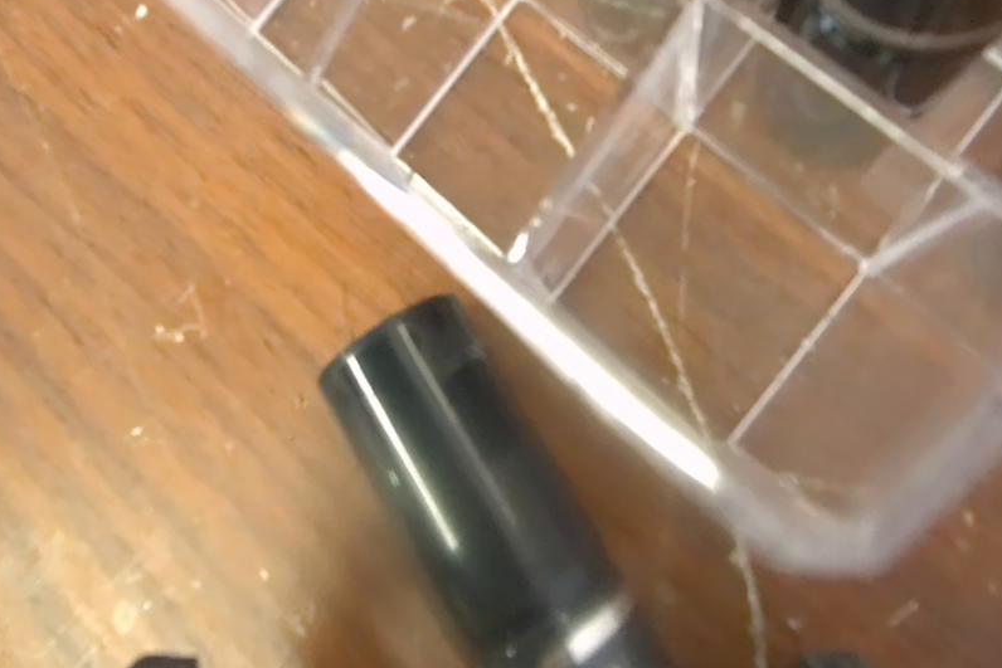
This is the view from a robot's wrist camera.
Operator: Moving sideways, through which edge could the organizer at column 815, row 281 leave the frame after the shorter trip: left or right?
Robot: right
Operator: Starting at the middle of the photo, does the path to the organizer at column 815, row 281 head away from or towards the left border?
Robot: away from
